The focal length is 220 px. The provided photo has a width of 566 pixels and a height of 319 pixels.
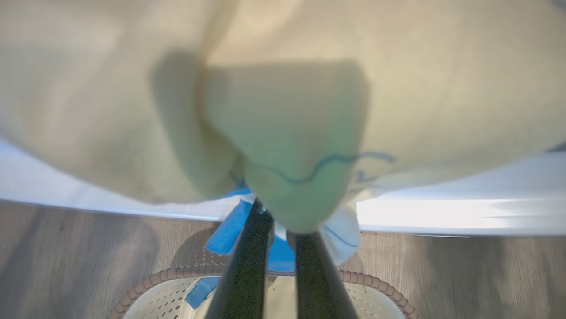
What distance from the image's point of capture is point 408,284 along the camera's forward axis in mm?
365

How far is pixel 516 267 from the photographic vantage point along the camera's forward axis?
1.291 ft

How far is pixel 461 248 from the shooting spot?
1.286 feet

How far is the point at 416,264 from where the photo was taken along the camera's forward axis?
14.77 inches

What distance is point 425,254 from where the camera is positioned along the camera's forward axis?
0.381 meters

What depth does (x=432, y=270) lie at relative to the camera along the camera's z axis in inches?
14.76
